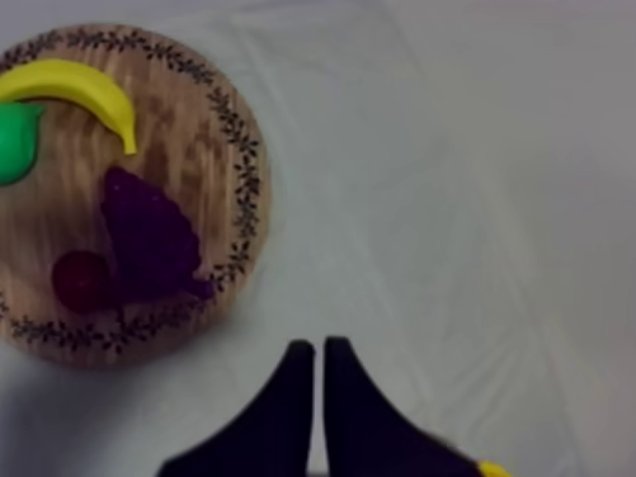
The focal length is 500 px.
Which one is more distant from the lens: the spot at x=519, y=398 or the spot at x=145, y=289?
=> The spot at x=519, y=398, by depth.
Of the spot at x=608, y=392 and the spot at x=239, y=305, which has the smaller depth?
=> The closer one is the spot at x=239, y=305.
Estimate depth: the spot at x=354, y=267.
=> About 47.4 cm from the camera.
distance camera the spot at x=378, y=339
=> It's about 47.3 cm away.
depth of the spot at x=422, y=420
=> About 48.0 cm.
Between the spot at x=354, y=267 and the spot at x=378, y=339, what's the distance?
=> I get 7.5 cm.
